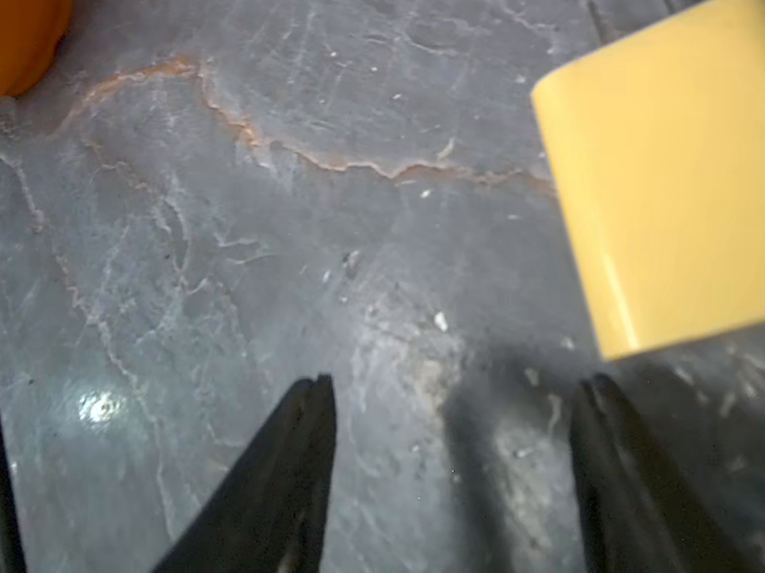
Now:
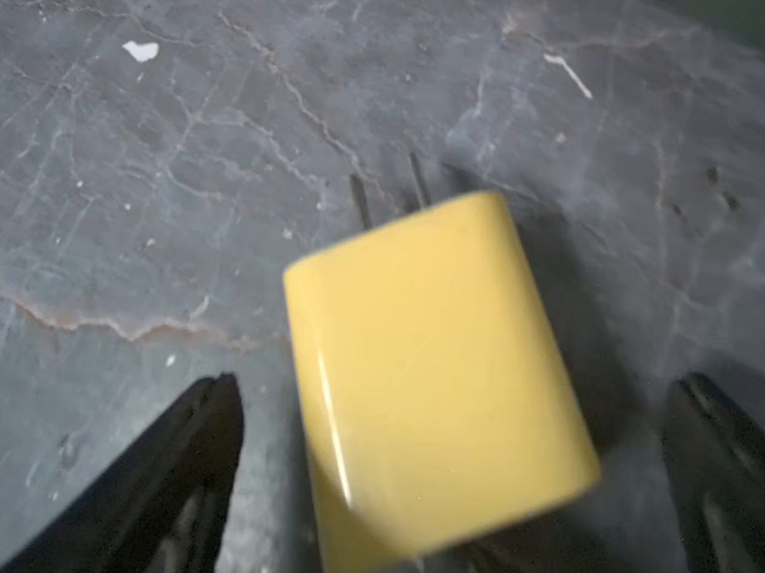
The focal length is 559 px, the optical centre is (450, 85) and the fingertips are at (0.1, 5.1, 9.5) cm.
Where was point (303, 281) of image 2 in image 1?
[551, 93]
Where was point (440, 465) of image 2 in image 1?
[724, 255]
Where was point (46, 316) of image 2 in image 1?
[321, 161]
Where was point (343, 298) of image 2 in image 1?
[595, 106]
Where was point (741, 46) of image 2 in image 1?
out of view
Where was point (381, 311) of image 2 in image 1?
[639, 112]
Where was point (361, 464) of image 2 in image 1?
[632, 255]
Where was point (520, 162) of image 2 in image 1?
out of view
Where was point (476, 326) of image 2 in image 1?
[753, 119]
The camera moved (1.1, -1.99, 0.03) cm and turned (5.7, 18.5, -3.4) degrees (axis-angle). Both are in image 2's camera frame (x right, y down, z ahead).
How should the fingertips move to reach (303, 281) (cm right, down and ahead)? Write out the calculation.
Match in image 1: (551, 93)
Lens distortion: small, but non-square pixels can throw off triangulation
Estimated depth ≈ 9.2 cm
Right of the camera ≈ -2.4 cm
Down from the camera ≈ 3.0 cm
Offset = (right, down, depth) - fingertips = (-2.4, 3.0, 9.2) - (0.1, 5.1, 9.5) = (-2.5, -2.1, -0.3) cm
If I closed now, would that point be between the fingertips? no
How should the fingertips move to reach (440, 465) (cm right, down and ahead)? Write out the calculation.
Match in image 1: (724, 255)
Lens distortion: small, but non-square pixels can throw off triangulation
Estimated depth ≈ 7.8 cm
Right of the camera ≈ -0.1 cm
Down from the camera ≈ 4.9 cm
Offset = (right, down, depth) - fingertips = (-0.1, 4.9, 7.8) - (0.1, 5.1, 9.5) = (-0.2, -0.2, -1.7) cm
If I closed now, would that point be between the fingertips? yes
